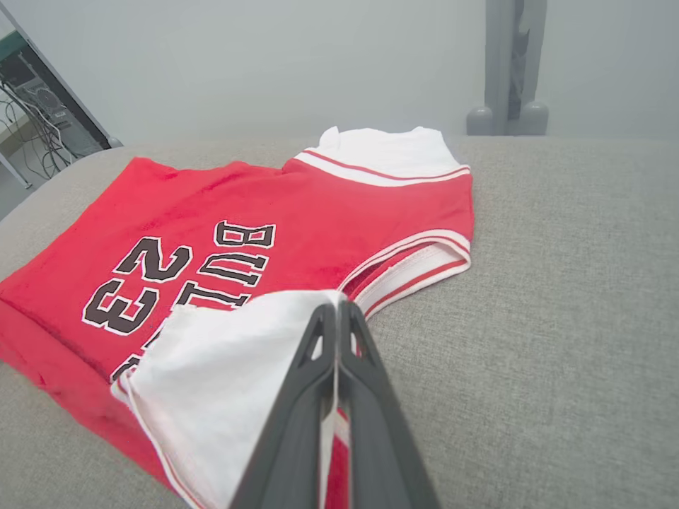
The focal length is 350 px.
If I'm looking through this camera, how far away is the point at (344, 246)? 9.3 inches.
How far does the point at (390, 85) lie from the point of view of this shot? 23.1 inches.
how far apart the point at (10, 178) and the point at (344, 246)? 94.7 inches.
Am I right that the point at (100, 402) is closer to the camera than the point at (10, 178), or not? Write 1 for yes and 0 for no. 1
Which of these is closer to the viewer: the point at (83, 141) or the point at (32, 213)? The point at (32, 213).
